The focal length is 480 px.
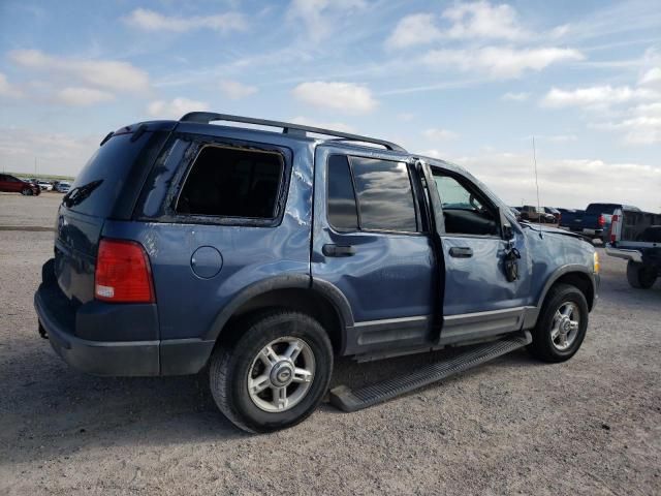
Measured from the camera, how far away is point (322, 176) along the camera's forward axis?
318cm

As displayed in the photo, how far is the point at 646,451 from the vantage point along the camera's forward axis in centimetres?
296

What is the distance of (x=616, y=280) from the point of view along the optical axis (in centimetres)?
1034

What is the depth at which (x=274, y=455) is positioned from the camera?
2756 mm

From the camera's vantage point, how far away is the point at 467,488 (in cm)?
251

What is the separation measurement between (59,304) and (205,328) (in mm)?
1046

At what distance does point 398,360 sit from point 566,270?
5.84 feet

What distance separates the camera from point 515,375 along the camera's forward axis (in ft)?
13.7

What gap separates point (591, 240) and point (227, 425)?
19.8 metres

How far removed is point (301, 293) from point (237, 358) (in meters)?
0.59

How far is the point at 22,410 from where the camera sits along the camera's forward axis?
312 cm

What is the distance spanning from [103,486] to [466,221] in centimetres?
321

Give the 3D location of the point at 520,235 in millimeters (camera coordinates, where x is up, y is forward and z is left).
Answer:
(113, 4180, -1661)

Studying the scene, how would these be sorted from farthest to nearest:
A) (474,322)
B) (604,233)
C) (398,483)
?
(604,233) → (474,322) → (398,483)

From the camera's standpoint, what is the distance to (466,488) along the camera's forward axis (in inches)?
98.7

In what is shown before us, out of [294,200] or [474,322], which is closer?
[294,200]

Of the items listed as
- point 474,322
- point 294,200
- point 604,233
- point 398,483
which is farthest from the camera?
point 604,233

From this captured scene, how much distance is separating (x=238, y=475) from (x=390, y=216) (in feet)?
6.42

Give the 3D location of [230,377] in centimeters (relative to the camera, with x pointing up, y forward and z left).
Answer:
(-76, 281, 59)

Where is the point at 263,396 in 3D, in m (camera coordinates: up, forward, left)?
(-0.96, 3.08, 0.43)

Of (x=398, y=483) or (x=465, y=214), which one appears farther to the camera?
(x=465, y=214)

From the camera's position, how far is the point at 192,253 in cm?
264

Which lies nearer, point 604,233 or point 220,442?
point 220,442
